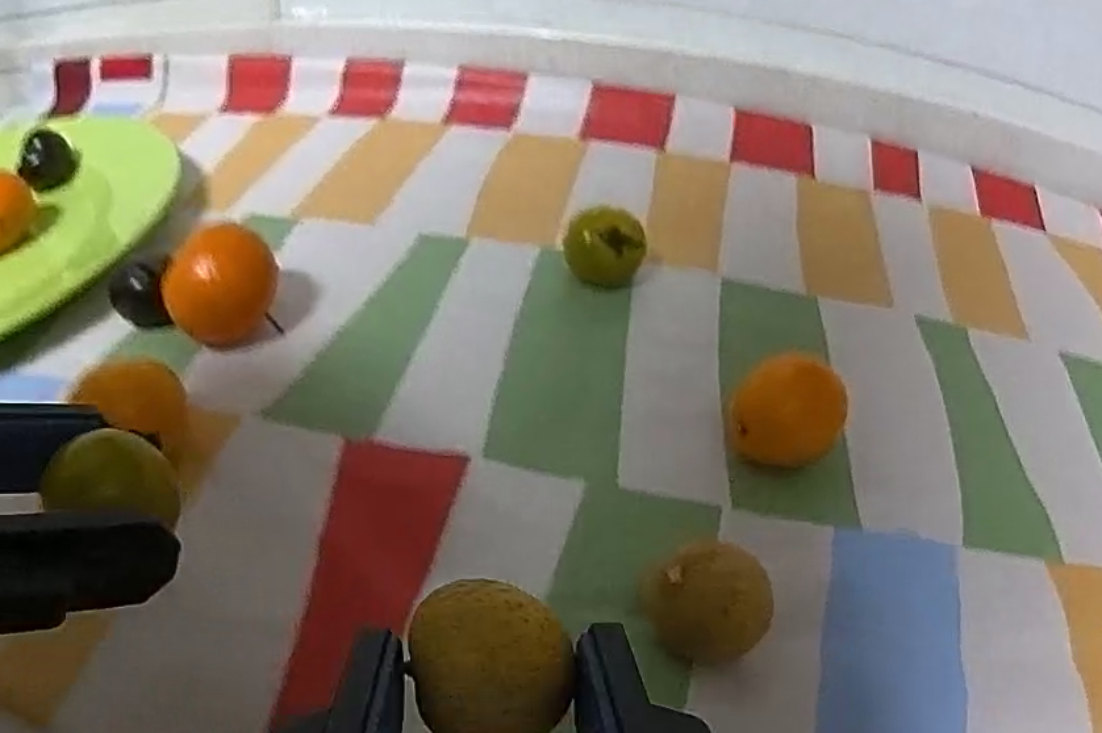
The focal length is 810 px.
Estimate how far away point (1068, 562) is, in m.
0.194
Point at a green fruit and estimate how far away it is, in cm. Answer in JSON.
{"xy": [604, 241], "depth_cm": 27.3}
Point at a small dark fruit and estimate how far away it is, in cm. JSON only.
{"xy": [49, 158], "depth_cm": 33.2}
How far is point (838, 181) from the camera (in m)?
0.360
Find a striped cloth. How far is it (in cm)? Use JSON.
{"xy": [1085, 603], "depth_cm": 18.3}
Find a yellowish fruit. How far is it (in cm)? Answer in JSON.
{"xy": [487, 644], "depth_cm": 11.1}
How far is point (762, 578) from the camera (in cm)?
16.9
